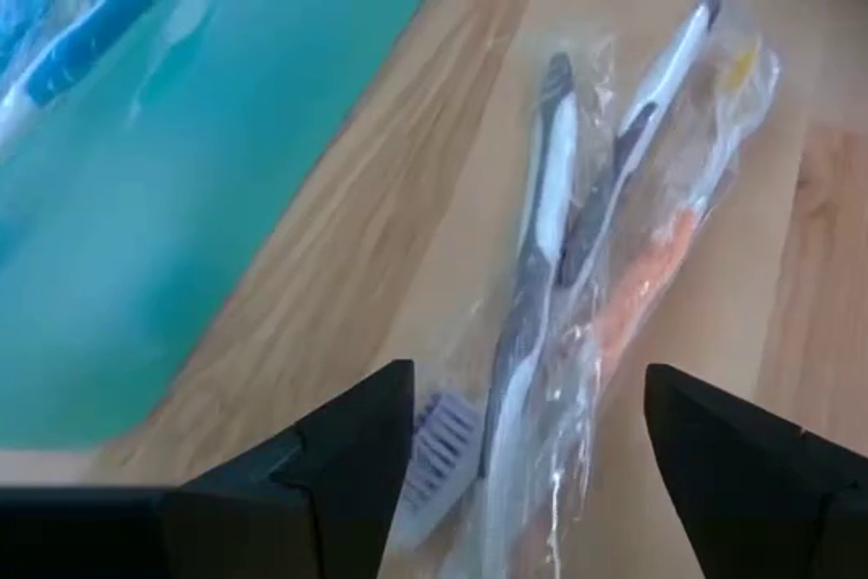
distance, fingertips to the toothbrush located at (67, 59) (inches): 6
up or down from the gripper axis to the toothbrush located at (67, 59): up
